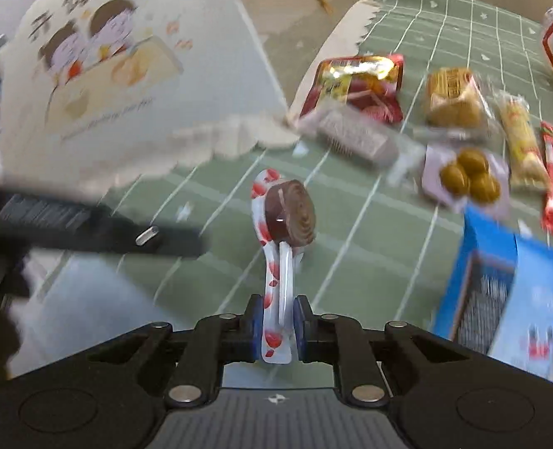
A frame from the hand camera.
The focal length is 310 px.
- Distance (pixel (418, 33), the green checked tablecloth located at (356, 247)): 37.7 centimetres
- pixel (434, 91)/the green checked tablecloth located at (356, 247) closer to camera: the green checked tablecloth located at (356, 247)
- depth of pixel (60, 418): 3.9 centimetres
